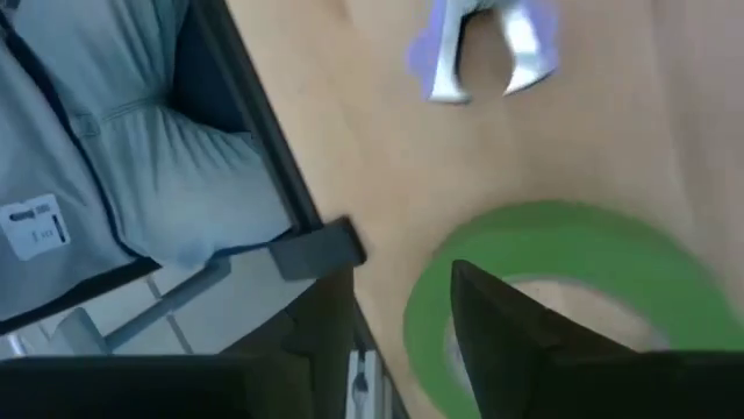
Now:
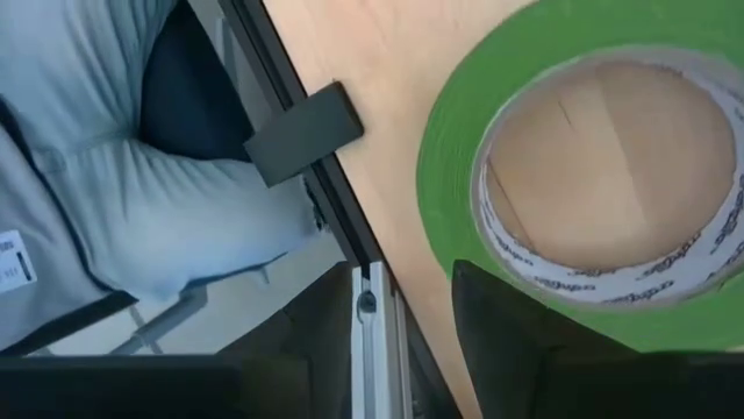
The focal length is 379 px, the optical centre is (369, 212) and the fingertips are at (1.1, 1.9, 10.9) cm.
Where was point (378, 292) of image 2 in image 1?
[370, 377]
